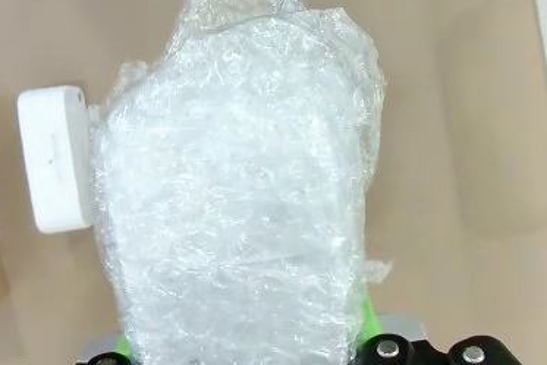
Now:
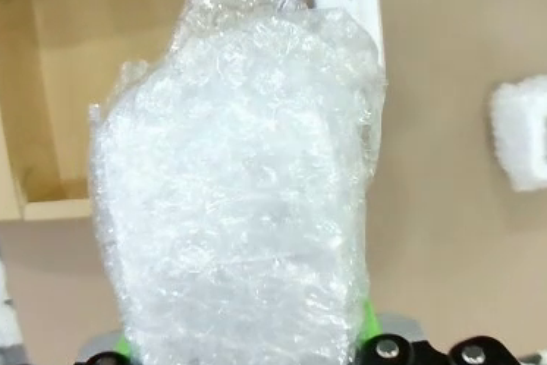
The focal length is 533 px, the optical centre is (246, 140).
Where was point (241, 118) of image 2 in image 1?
moved
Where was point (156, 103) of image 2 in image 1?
moved
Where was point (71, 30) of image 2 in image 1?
out of view
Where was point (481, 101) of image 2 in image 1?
hidden
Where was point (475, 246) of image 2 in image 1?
hidden
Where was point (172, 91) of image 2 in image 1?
moved
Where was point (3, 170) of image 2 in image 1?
out of view
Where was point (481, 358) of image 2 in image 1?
on the gripper
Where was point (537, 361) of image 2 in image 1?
out of view
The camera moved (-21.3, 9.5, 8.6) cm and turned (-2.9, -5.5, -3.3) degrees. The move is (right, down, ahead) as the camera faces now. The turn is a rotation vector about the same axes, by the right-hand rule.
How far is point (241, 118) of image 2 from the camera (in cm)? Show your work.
Match in image 1: it moved, so can't triangulate
Depth by eye ≈ 10.0 cm
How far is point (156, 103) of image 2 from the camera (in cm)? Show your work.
Match in image 1: it moved, so can't triangulate
Depth by eye ≈ 10.1 cm
